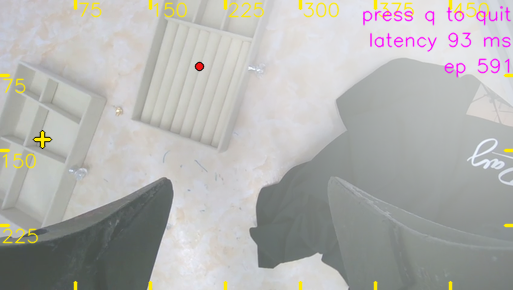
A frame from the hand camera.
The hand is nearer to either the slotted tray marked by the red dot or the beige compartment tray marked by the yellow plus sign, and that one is the slotted tray.
